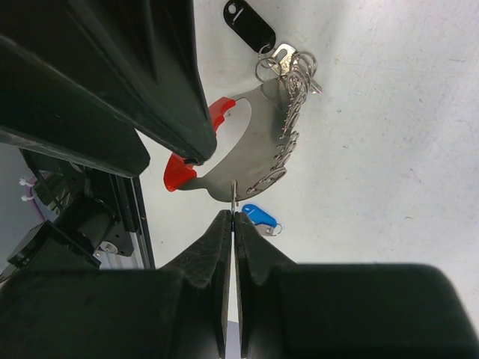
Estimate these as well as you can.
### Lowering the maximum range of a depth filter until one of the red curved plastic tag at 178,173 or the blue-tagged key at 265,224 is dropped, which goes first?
The blue-tagged key.

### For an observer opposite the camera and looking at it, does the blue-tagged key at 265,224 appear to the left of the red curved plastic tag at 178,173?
Yes.

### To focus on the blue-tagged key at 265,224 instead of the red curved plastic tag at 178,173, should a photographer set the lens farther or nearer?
Farther.

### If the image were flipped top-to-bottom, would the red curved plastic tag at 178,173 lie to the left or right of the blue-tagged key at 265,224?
Left.

